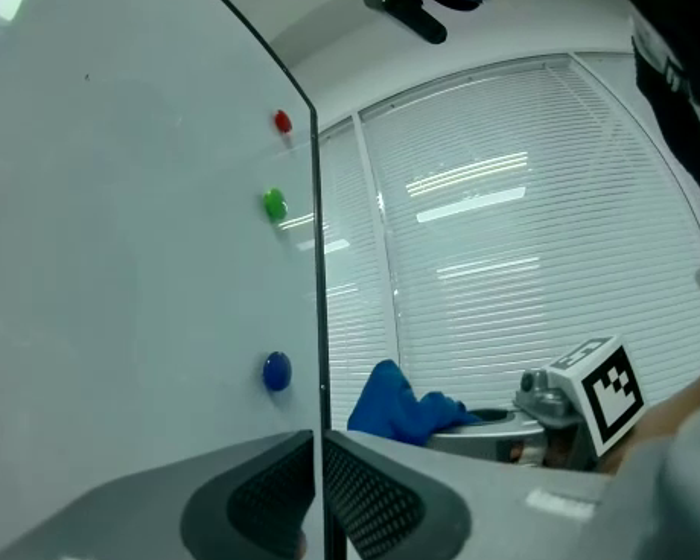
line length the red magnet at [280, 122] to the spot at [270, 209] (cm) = 13.7
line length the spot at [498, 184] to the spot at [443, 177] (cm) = 18.0
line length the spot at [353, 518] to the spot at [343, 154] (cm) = 114.7
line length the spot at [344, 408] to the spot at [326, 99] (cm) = 153.3
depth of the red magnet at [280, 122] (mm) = 247
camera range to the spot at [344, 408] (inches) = 26.7
